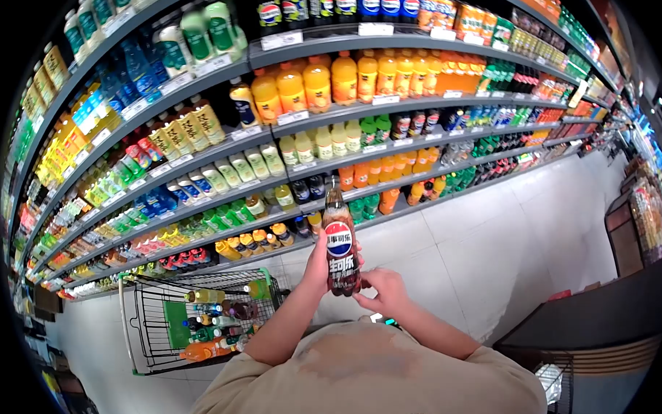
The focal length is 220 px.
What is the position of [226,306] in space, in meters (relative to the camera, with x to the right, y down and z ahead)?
(-0.530, 0.491, 0.948)

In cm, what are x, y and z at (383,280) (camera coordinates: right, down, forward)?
(10.6, 14.8, 42.7)

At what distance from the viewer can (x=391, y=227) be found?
172.7cm

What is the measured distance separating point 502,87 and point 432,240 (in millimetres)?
1227

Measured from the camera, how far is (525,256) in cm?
147.7

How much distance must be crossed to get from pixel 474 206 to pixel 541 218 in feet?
3.942

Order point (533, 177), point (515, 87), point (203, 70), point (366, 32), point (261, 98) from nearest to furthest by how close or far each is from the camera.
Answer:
point (203, 70) → point (366, 32) → point (261, 98) → point (515, 87) → point (533, 177)

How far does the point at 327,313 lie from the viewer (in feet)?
4.583

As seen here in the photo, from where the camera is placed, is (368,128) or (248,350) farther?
(368,128)

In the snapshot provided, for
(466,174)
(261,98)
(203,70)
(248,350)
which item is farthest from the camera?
(466,174)

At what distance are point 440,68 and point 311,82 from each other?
0.483 metres

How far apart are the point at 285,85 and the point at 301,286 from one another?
559mm

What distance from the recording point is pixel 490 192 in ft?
5.300

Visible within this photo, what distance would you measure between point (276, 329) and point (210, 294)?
851 millimetres

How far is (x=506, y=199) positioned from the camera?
1.604 m

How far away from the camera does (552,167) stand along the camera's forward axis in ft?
5.820

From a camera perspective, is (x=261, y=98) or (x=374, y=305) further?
(x=261, y=98)

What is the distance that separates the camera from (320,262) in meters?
0.417

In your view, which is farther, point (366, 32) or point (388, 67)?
point (388, 67)

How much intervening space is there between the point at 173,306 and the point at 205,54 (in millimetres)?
1180

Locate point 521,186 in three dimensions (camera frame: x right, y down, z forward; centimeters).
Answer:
(198.2, -22.9, 170.0)

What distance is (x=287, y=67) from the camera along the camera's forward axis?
0.543 metres

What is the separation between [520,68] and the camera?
0.627 metres
